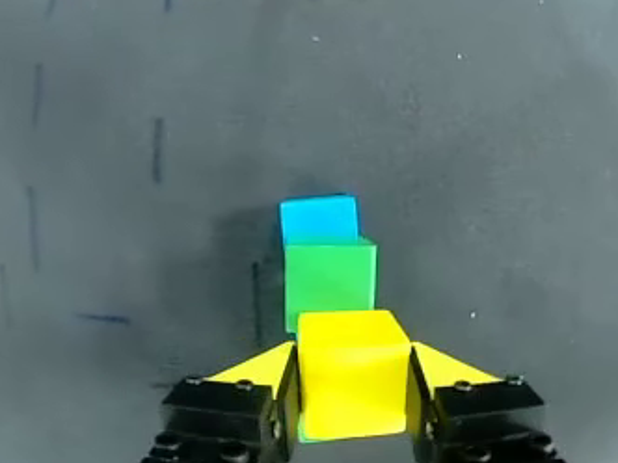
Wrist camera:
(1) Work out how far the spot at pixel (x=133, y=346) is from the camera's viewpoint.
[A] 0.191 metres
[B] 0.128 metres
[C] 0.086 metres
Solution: [A] 0.191 metres
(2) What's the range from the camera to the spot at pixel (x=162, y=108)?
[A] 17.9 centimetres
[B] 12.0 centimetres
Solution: [A] 17.9 centimetres
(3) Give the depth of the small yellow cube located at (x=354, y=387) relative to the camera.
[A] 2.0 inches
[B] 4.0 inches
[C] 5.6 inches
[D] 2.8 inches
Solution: [B] 4.0 inches
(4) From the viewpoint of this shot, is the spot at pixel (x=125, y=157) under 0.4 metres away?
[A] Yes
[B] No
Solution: [A] Yes
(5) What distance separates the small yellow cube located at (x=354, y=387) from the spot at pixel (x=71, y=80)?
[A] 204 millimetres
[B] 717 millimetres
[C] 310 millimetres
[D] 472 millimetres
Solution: [A] 204 millimetres
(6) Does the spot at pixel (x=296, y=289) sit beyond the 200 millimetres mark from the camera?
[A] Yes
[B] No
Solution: [B] No
